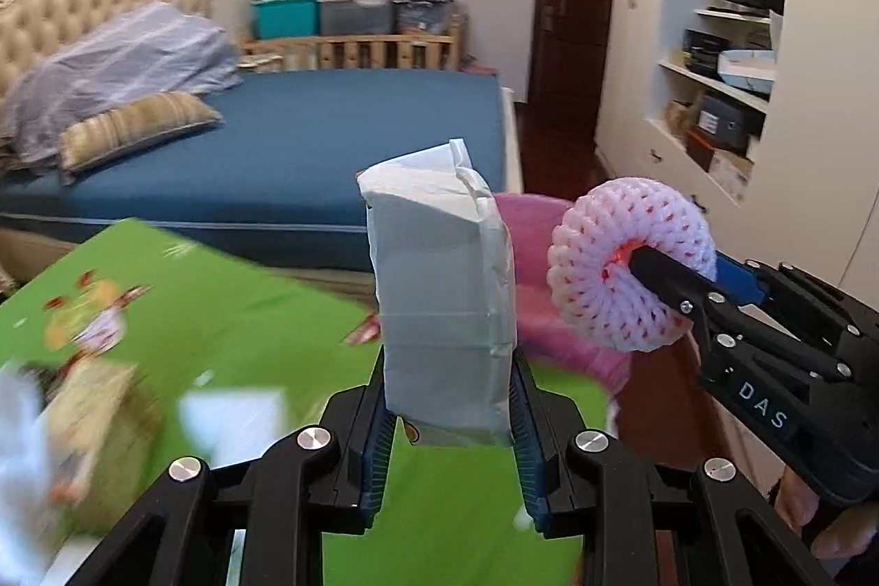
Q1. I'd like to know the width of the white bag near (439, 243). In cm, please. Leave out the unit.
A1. 3.0

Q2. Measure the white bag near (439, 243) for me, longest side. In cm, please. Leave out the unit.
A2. 7.5

